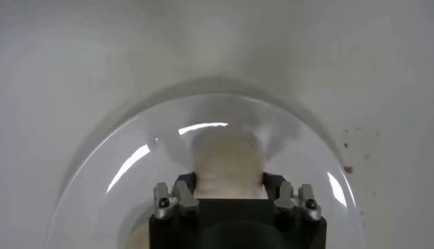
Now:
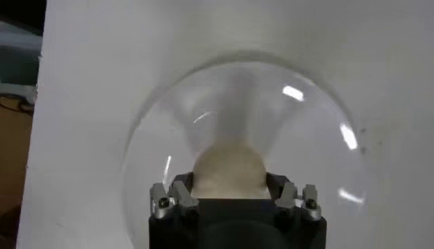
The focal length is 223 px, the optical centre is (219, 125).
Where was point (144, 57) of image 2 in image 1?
[58, 114]
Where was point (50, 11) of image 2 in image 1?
out of view
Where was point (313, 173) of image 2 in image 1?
hidden
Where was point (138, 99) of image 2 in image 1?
[58, 166]
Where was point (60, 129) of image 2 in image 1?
out of view
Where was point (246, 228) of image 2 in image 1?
on the gripper
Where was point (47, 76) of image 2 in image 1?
out of view
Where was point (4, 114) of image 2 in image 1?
out of view
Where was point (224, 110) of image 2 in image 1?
[168, 161]
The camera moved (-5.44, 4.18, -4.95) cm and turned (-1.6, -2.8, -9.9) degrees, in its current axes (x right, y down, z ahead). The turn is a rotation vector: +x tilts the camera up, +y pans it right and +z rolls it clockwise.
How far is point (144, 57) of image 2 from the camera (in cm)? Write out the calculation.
Match in image 1: (58, 114)
Lens distortion: small
Corrected for the turn = (58, 114) rotated by (1.6, 2.8, 9.9) degrees = (78, 82)
Disparity in x = 78 − 144 = -66 px
Pixels from centre = 78 − 219 = -141 px
Depth = (focal length × move right − pixels from centre × move ahead) ÷ disparity = (223 × (-5.44) − (-141) × (-4.95)) ÷ (-66) = (-1213.12 − 697.95) ÷ (-66) = -1911.07 ÷ (-66) = 29.0 cm
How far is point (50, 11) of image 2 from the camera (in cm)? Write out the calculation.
Match in image 1: out of view, so can't triangulate
Estimated depth ≈ 27.5 cm
